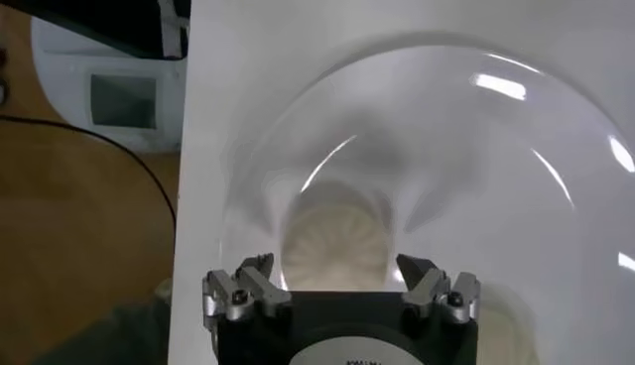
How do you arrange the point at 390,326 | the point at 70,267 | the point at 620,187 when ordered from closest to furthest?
the point at 390,326, the point at 620,187, the point at 70,267

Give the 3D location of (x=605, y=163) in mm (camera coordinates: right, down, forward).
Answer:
(207, -15, 234)

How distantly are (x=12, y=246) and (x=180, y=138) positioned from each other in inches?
32.08

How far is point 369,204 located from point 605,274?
0.187 metres

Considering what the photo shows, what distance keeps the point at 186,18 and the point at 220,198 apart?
0.678 m

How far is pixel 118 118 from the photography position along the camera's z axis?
80.7cm

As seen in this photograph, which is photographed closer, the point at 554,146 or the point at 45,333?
the point at 554,146

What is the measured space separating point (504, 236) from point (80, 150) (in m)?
1.247

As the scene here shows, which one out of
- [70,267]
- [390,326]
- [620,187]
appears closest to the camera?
[390,326]

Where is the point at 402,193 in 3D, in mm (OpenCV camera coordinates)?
(64, 8, 256)

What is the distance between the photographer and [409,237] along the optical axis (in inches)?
10.10

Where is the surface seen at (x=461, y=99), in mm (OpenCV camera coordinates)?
(105, -63, 242)

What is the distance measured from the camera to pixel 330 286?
21.4cm

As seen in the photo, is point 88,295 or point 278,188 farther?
point 88,295

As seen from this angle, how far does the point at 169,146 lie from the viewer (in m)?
0.841

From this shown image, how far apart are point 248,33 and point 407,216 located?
19.7cm

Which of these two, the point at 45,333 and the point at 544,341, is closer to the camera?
the point at 544,341

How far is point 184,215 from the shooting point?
267 millimetres

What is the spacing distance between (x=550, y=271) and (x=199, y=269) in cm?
27.9

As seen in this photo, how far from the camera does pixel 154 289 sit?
106.7 centimetres

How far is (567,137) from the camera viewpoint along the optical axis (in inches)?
9.31

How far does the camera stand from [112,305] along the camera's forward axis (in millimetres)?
1083

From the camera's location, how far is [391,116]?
24.7 cm
